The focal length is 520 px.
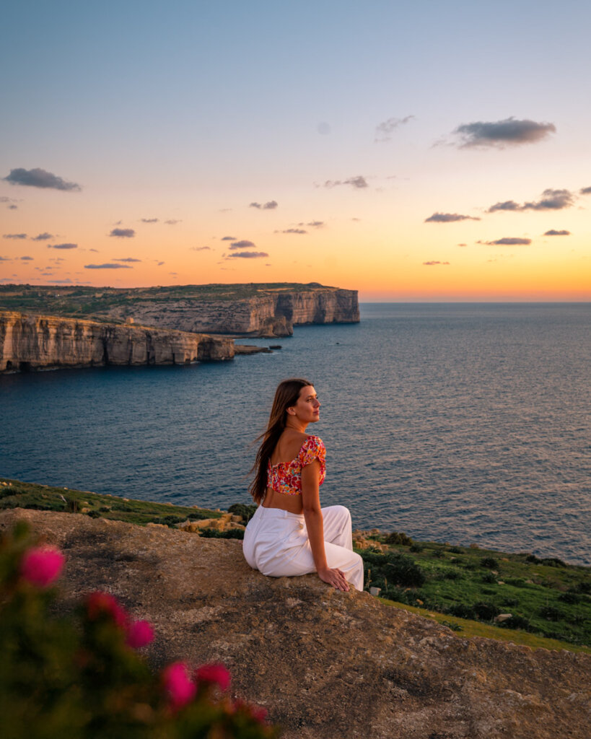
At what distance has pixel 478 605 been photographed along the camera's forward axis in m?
15.8

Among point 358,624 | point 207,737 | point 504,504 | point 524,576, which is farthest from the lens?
point 504,504

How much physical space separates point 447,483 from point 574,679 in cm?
4174

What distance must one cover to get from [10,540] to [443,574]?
20.1 metres

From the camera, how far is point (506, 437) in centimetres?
6016

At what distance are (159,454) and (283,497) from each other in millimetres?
49800

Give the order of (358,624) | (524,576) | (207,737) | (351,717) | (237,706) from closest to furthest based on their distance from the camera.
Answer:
(207,737) < (237,706) < (351,717) < (358,624) < (524,576)

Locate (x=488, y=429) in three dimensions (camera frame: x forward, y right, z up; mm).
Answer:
(63375, 23509, -7352)

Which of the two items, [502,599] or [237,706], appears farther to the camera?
[502,599]

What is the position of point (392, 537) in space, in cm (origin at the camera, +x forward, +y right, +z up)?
(2866, 537, -926)

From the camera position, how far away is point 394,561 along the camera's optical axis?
19.0 metres

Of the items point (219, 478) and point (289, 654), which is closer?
point (289, 654)

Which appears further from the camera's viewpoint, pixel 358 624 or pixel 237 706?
pixel 358 624

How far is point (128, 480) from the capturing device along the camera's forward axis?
46406mm

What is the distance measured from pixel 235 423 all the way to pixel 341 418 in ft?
46.5

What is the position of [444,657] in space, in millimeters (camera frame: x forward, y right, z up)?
(6660, 1906, -3687)

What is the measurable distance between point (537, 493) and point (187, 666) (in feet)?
149

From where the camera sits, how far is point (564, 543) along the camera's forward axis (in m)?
36.4

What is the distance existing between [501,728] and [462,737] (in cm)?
48

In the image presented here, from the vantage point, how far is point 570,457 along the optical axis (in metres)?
53.4

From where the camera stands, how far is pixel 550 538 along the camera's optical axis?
3719cm

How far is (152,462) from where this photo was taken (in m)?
51.5

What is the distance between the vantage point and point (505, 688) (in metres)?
6.13
